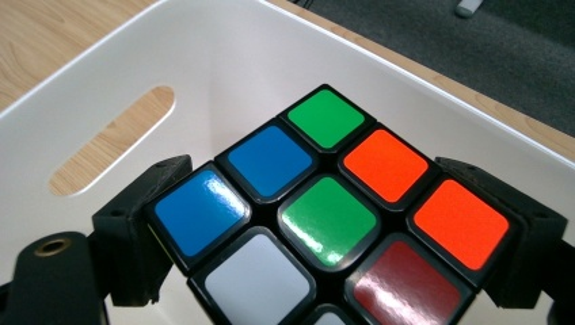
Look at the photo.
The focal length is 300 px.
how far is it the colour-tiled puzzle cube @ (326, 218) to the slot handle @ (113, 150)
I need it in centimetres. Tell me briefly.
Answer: Just about 27.4 centimeters.
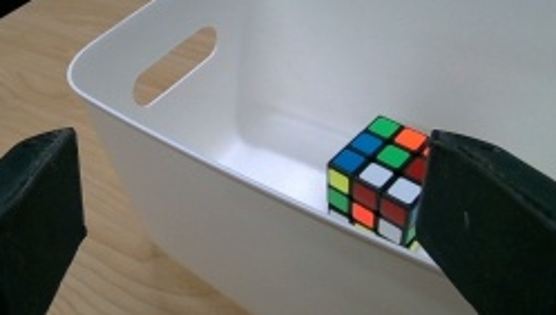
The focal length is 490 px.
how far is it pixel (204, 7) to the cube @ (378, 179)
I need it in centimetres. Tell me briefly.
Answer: Just about 16.2 centimeters.
